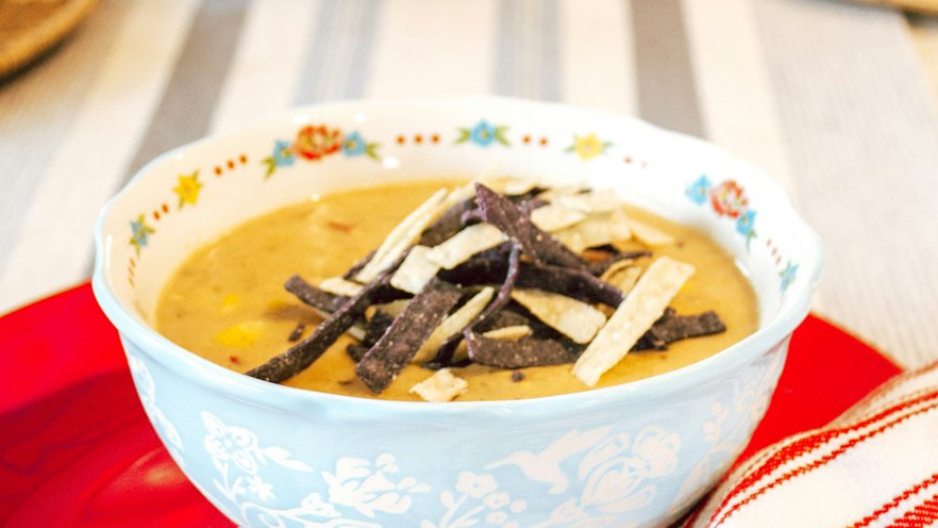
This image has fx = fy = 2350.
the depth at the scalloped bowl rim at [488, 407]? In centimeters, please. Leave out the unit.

52.2

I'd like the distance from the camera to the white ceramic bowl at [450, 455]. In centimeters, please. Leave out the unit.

52.9

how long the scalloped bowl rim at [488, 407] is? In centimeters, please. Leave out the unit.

16.4

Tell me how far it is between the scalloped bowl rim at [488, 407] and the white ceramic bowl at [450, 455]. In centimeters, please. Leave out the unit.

1.5

